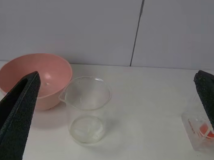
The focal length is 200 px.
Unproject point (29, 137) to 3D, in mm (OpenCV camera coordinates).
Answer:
(-154, 114, 381)

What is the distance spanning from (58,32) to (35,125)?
0.756ft

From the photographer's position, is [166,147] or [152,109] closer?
[166,147]

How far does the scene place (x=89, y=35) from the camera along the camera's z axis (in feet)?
1.634

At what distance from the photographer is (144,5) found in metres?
0.454

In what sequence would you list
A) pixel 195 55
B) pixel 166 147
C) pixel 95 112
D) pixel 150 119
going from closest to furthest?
pixel 95 112
pixel 166 147
pixel 150 119
pixel 195 55

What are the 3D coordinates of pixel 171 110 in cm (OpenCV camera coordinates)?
(14.7, 7.1, 45.1)

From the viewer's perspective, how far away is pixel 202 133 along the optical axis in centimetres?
37.3

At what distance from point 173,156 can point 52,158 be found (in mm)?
226

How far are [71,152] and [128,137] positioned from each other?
0.116m

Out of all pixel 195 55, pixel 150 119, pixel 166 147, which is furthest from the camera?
pixel 195 55

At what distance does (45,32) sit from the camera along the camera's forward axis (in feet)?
1.590

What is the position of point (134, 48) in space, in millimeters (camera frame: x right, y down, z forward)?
(73, -86, 529)

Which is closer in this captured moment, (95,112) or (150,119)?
(95,112)

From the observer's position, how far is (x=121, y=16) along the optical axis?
1.538ft

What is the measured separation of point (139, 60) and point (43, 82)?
0.878 feet

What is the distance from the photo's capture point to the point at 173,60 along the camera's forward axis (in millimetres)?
561

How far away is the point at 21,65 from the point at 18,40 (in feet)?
0.306

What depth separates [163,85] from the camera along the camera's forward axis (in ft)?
1.681

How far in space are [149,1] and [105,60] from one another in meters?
0.191

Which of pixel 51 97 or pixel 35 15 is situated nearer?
pixel 51 97

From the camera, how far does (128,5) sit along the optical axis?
0.451 meters

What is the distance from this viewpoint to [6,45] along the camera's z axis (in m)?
0.503
